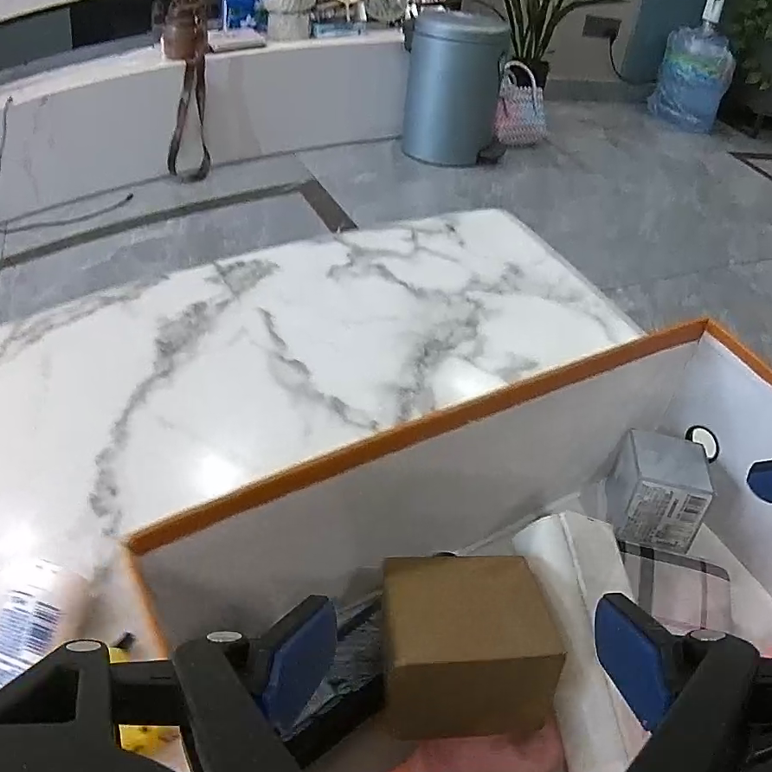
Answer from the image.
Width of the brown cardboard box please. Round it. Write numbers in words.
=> six centimetres
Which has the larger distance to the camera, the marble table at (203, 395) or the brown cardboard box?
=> the marble table
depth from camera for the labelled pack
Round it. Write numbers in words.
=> twenty-four centimetres
